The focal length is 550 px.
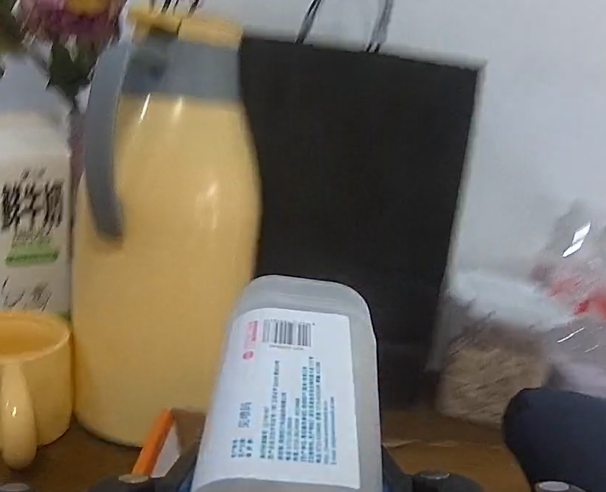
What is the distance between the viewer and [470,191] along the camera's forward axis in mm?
587

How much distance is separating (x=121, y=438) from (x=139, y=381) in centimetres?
5.1

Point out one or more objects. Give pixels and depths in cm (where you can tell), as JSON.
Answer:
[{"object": "clear plastic box", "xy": [290, 452]}, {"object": "milk carton", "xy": [29, 217], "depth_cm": 44.2}, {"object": "black paper bag", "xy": [363, 195], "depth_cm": 48.7}, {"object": "tall yellow jug", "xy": [169, 269], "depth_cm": 35.9}, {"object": "yellow mug", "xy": [11, 379], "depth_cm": 31.1}]

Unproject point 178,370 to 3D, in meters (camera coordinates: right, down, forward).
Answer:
(-0.088, 0.087, 0.376)

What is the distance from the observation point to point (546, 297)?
51.7cm

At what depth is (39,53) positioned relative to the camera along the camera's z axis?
0.46 m

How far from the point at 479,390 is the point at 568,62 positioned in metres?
0.38

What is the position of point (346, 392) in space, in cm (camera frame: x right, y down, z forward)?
(1.0, 3.2, 11.7)

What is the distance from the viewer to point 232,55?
0.38m

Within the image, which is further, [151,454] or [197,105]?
[197,105]

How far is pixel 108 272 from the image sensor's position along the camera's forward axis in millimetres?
356

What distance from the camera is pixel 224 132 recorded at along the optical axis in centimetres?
37.6

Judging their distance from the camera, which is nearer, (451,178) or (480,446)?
(480,446)

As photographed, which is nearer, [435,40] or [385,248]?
[385,248]

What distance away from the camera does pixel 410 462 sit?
12.35 inches

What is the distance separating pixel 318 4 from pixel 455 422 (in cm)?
45.2

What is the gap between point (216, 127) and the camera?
37.0 centimetres

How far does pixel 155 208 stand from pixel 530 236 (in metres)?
0.43
